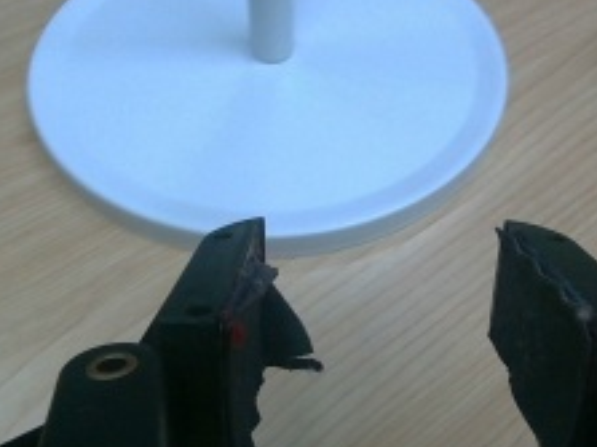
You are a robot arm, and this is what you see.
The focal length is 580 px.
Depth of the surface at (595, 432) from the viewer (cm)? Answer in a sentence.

The surface at (595, 432) has a depth from the camera of 7.3 cm.

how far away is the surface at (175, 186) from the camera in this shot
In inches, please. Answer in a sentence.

Along the camera's viewing axis, the surface at (175, 186) is 8.8 in out.

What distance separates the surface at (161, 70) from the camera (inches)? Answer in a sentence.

The z-distance from the camera to the surface at (161, 70) is 10.2 in.

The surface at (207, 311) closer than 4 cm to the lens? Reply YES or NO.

NO

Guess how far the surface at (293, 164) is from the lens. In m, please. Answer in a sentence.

The depth of the surface at (293, 164) is 0.230 m.

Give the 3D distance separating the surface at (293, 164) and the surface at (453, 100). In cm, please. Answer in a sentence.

The distance from the surface at (293, 164) to the surface at (453, 100) is 7.8 cm.

